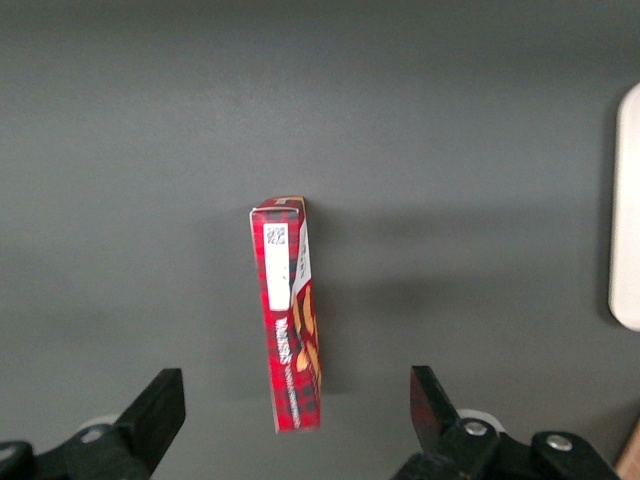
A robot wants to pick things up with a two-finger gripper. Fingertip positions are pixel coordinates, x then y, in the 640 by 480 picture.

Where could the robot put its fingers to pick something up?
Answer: [[249, 325], [322, 323]]

